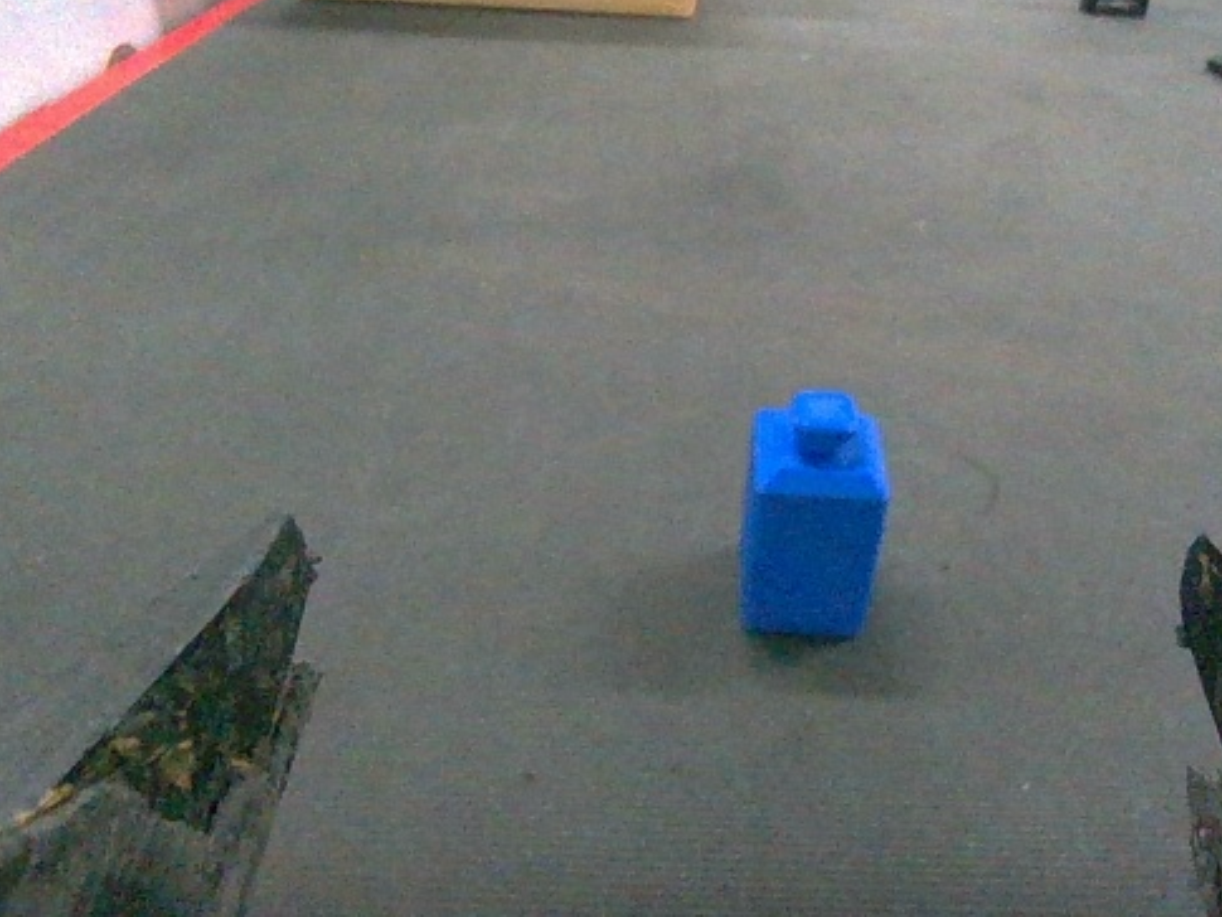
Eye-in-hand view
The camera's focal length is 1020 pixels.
In the real world, how wide is the knob at 825,414?
0.8 in
Camera-to-knob at 825,414 range?
A) 8.9 in
B) 13.5 in
B)
